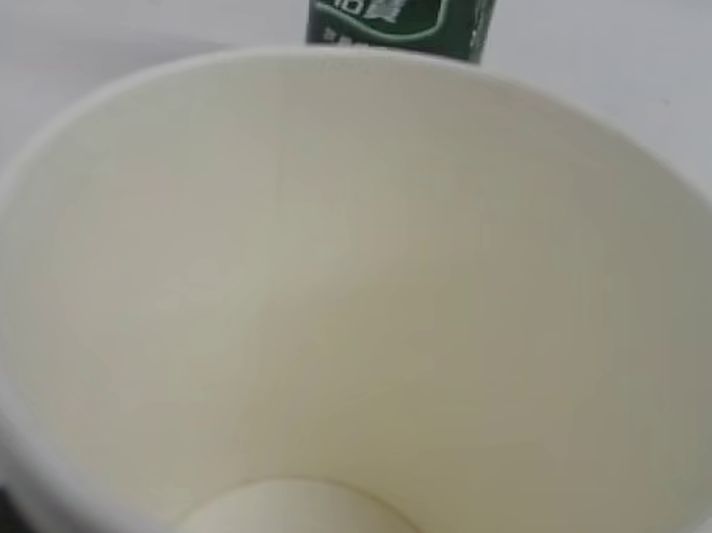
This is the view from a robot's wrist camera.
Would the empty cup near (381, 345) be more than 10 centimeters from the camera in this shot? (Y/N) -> Y
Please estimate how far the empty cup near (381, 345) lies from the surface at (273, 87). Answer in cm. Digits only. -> 4.9
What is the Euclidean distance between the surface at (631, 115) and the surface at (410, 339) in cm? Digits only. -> 20.2
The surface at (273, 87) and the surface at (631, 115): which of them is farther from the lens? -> surface at (631, 115)
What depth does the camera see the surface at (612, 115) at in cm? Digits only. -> 29.1
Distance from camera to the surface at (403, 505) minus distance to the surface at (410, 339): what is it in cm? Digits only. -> 2.1
